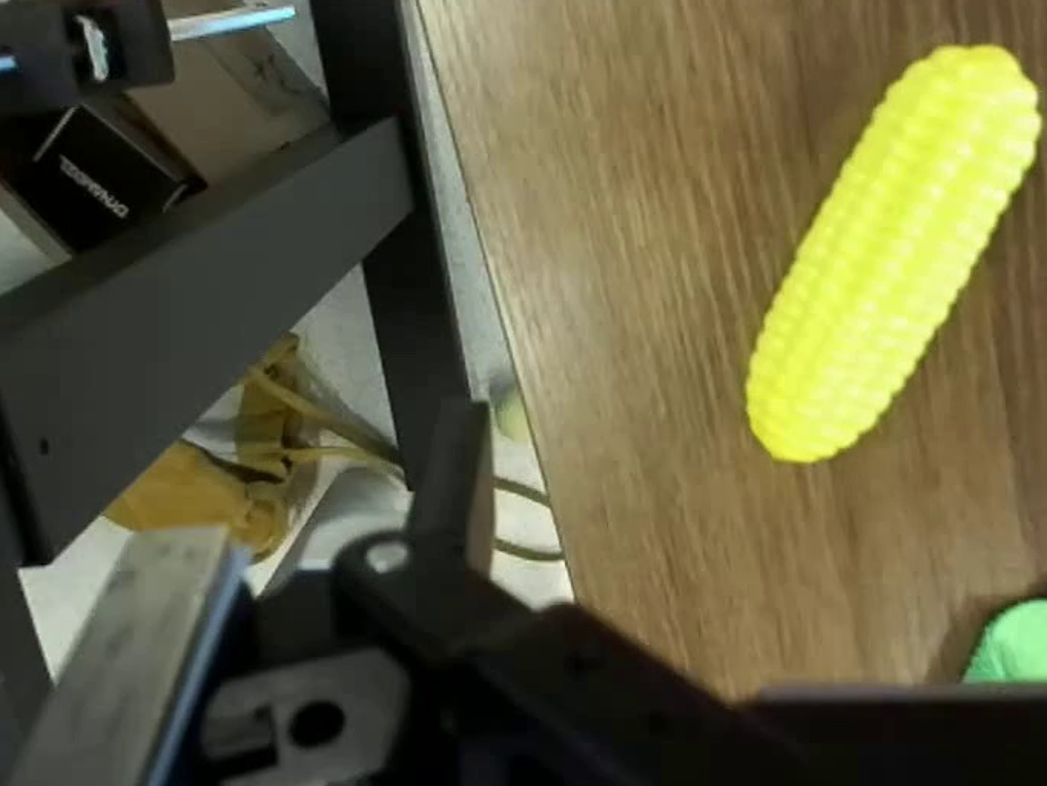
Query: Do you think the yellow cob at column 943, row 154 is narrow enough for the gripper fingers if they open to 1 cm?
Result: no
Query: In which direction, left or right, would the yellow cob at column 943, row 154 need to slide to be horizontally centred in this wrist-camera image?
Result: left
